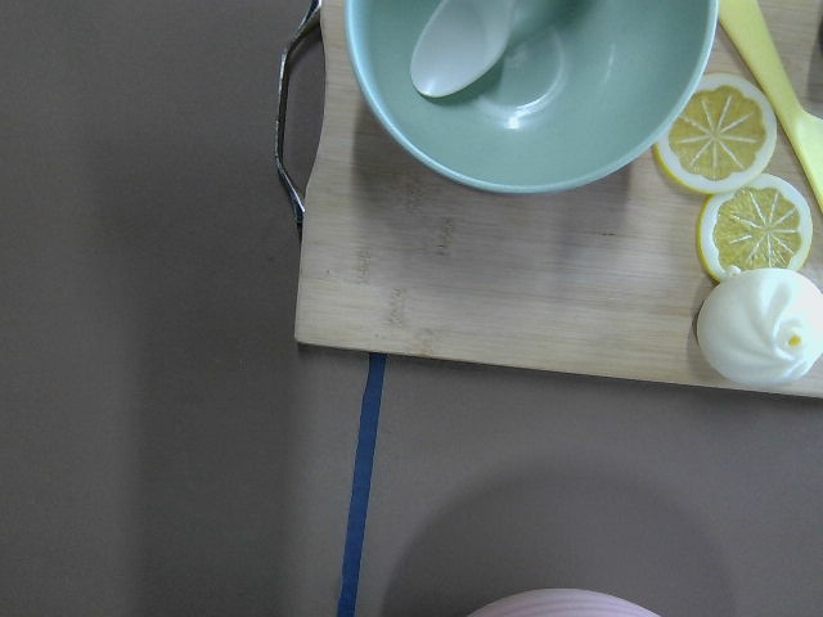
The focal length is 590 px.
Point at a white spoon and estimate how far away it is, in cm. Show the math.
Location: (464, 37)
Opposite edges: (414, 48), (504, 48)
Apparent size = 504 - 414 = 90 px
True size ≈ 3.9 cm
Depth = focal length × true size / apparent size = 590 × 3.9 / 90 = 25.6 cm
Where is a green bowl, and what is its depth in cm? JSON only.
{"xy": [596, 76], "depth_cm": 26.1}
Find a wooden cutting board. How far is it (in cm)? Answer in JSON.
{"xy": [584, 282], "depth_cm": 30.5}
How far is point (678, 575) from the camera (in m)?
0.333
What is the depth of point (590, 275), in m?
0.305
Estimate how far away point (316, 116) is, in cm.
30.4
